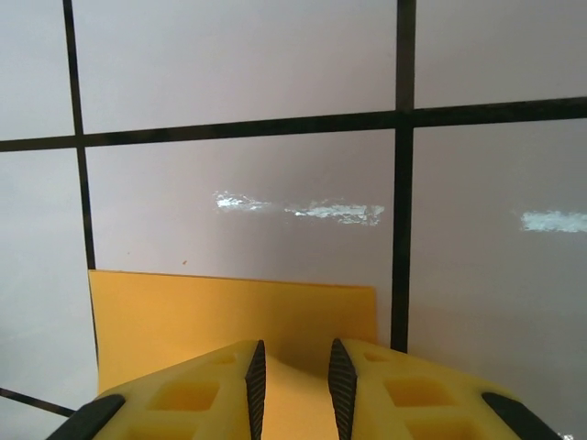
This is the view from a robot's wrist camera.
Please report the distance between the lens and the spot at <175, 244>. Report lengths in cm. 10.7
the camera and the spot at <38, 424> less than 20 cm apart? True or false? true
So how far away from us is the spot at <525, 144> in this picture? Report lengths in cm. 7.2
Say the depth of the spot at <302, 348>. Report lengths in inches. 3.8
